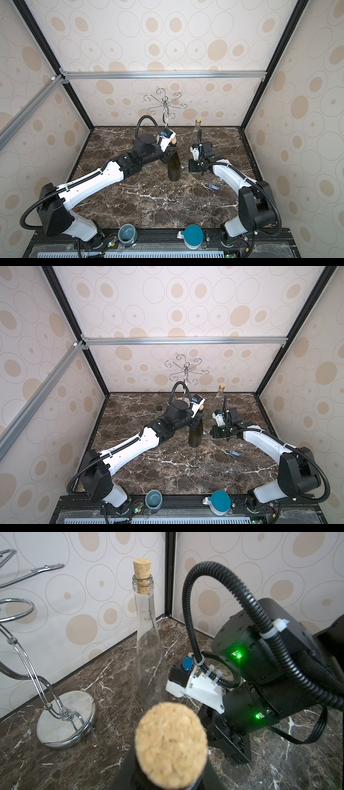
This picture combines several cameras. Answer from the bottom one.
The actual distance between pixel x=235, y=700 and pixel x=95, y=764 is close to 33.3 centimetres.
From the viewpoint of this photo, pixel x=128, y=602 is 57.5 centimetres away.
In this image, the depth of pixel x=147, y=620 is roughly 22.3 centimetres.
